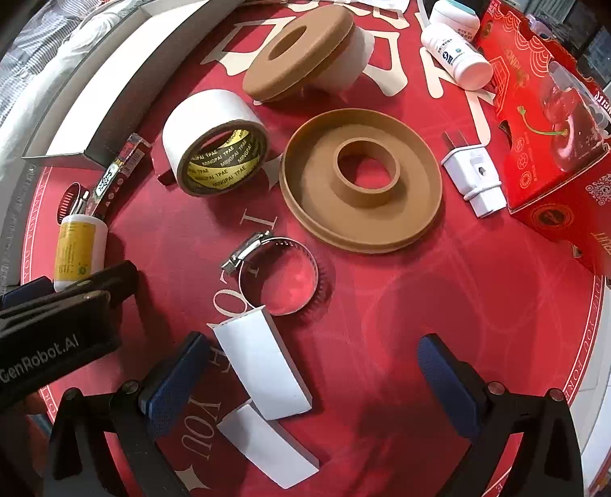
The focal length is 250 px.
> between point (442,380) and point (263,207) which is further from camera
Point (263,207), it's more distant.
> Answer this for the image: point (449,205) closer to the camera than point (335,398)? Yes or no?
no
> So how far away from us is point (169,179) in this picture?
Maybe 13.0 centimetres.
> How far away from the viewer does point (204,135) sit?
Estimated at 8.5 centimetres.
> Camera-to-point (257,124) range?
About 9.7 centimetres.
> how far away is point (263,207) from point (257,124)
Best guess: 4.4 centimetres.
